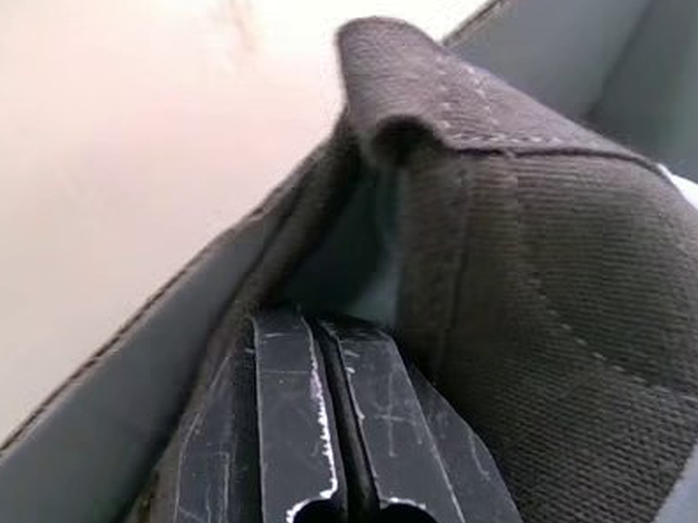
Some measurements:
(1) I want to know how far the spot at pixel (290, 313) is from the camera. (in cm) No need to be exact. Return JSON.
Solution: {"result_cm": 9}
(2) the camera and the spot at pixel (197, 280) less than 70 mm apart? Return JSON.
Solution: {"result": false}
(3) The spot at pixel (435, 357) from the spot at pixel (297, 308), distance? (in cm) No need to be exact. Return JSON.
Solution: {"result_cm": 2}
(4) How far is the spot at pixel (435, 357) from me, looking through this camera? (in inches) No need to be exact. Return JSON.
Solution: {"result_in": 4}
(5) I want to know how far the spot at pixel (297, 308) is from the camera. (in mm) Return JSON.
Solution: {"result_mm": 95}
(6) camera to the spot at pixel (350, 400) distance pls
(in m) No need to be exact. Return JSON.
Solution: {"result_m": 0.07}
